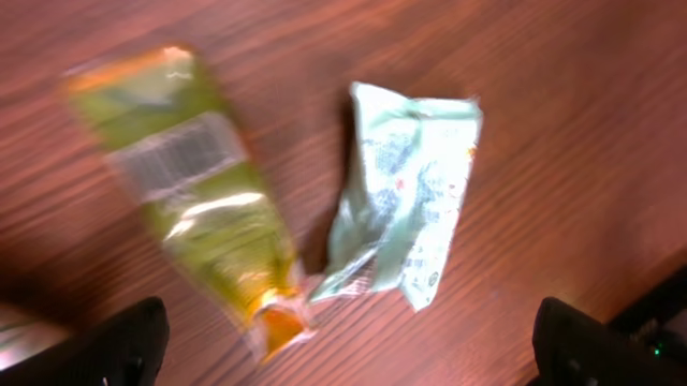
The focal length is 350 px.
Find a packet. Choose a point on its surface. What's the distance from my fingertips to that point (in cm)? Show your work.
Where the fingertips would meet: at (341, 316), depth ≈ 9.5 cm
Packet: at (415, 133), depth ≈ 16.9 cm
Ahead = object depth − fingertip depth = 16.9 − 9.5 = 7.4 cm
Right of the fingertips ≈ 3.5 cm
Down from the fingertips ≈ -6.3 cm
Straight-line distance = √(ahead² + right² + down²) = √(7.4² + 3.5² + (-6.3)²) = 10.3 cm
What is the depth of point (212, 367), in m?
0.21
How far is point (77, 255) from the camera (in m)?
0.17
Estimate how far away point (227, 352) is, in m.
0.21
